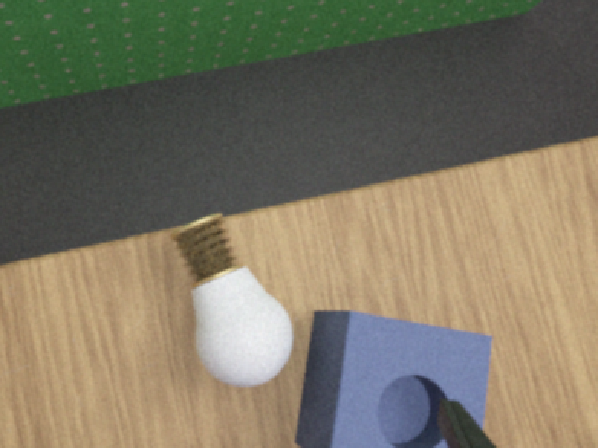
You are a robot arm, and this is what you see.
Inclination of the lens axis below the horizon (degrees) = 76
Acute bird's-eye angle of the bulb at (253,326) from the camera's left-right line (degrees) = 65
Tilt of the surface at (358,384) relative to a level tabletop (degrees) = 0
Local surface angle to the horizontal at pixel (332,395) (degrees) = 88
